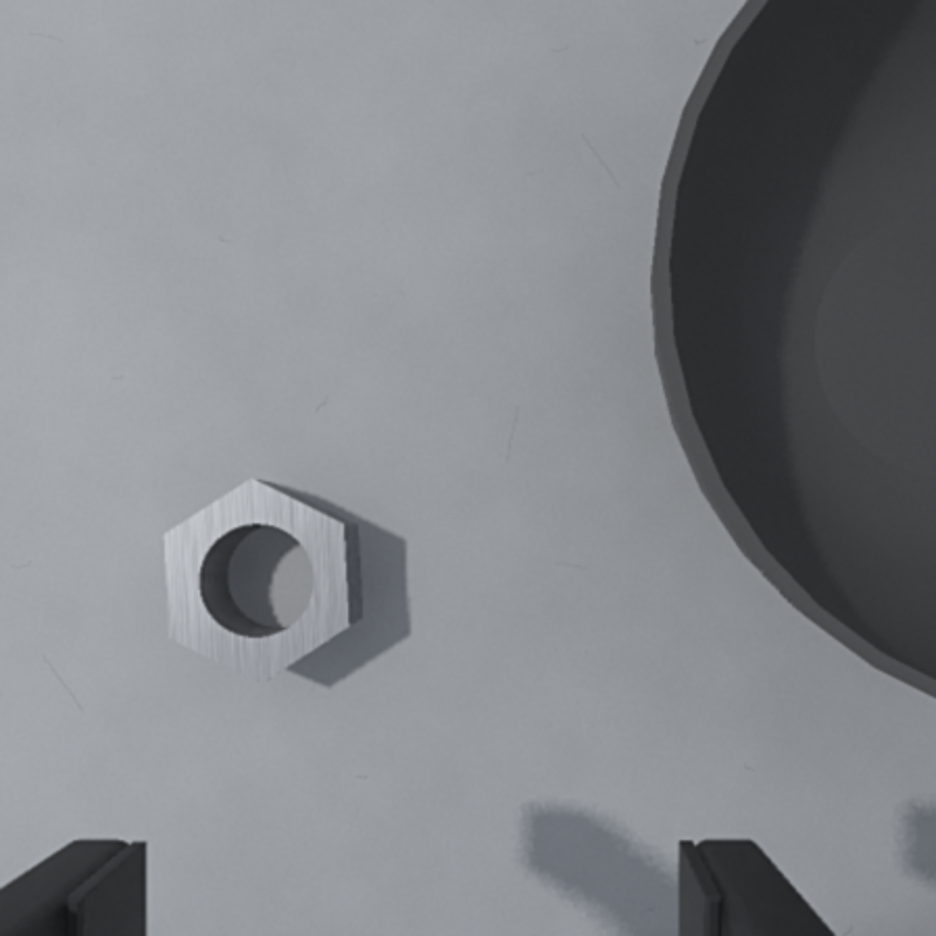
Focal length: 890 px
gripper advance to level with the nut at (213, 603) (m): 0.09
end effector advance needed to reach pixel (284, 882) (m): 0.10
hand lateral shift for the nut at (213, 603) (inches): left: 2
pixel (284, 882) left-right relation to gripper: left
